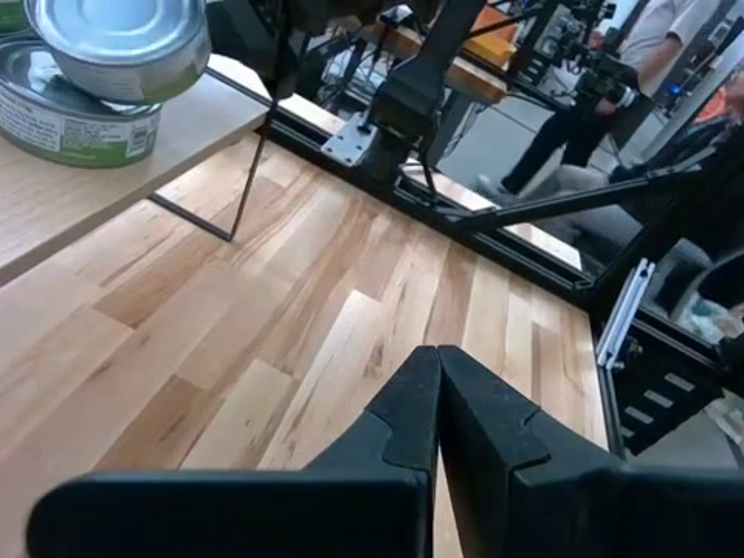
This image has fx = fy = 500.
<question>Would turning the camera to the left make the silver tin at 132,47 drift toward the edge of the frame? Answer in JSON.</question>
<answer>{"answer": "no"}</answer>
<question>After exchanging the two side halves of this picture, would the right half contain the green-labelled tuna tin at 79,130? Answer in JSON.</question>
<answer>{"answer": "yes"}</answer>
